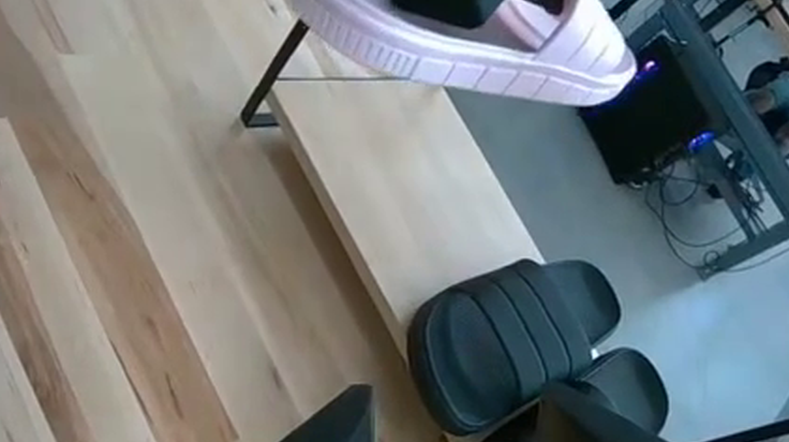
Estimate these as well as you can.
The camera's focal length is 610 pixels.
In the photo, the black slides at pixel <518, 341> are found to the right of the gripper.
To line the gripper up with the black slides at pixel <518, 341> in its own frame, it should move 61 millimeters to the right and 106 millimeters down.
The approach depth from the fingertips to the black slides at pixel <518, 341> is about 266 millimeters.
